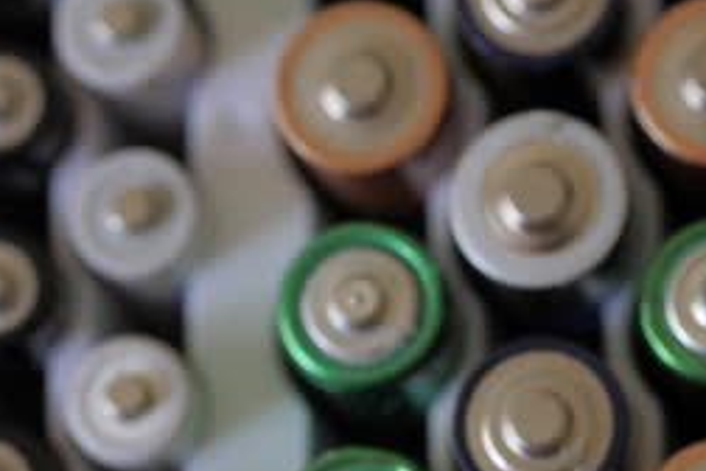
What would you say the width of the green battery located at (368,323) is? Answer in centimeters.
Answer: 1.4
